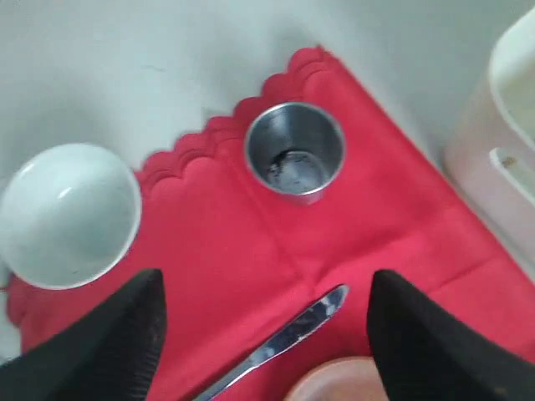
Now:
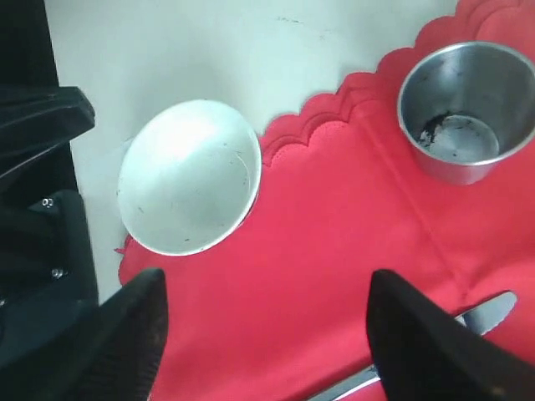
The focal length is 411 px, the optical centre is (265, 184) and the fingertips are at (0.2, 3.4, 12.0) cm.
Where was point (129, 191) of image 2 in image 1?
[10, 230]
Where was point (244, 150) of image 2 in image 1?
[122, 186]
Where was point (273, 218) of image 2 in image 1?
[156, 243]
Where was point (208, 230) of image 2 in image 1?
[95, 260]
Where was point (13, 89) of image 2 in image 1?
out of view
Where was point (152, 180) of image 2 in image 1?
[33, 218]
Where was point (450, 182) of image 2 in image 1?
[296, 204]
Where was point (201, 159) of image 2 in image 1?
[81, 195]
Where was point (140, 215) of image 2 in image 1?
[24, 253]
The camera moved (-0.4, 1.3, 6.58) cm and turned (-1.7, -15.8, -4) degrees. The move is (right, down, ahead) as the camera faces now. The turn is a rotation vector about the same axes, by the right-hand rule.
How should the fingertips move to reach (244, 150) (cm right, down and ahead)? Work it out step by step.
In image 1: (122, 186)
Lens distortion: small
With the camera's turn undone = (122, 186) rotated by (1.7, 15.8, 4) degrees = (241, 168)
Shift in y = 168 − 150 = 18 px
Pixels from centre = 168 − 184 = -16 px
Depth = (focal length × move down − pixels from centre × move ahead) ÷ shift = (411 × 1.3 − (-16) × 6.58) ÷ 18 = (534.3 − (-105.28)) ÷ 18 = 639.58 ÷ 18 = 35.5 cm
Right of the camera = (x − centre x) × depth ÷ focal length = (244 − 265) × 35.5 ÷ 411 = -1.8 cm
Down from the camera = (y − centre y) × depth ÷ focal length = (150 − 184) × 35.5 ÷ 411 = -2.9 cm
Offset = (right, down, depth) − fingertips = (-1.8, -2.9, 35.5) − (0.2, 3.4, 12.0) = (-2.0, -6.3, 23.5) cm
Between the fingers? no
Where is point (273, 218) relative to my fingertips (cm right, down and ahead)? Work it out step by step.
In image 1: (156, 243)
Lens distortion: small
With the camera's turn undone = (156, 243) rotated by (1.7, 15.8, 4) degrees = (269, 225)
Shift in y = 225 − 218 = 7 px, too small to triangulate
Depth ≈ 34.0 cm
Right of the camera = (x − centre x) × depth ÷ focal length = (273 − 265) × 34.0 ÷ 411 = 0.7 cm
Down from the camera = (y − centre y) × depth ÷ focal length = (218 − 184) × 34.0 ÷ 411 = 2.8 cm
Offset = (right, down, depth) − fingertips = (0.7, 2.8, 34.0) − (0.2, 3.4, 12.0) = (0.5, -0.6, 22.0) cm
Between the fingers? no
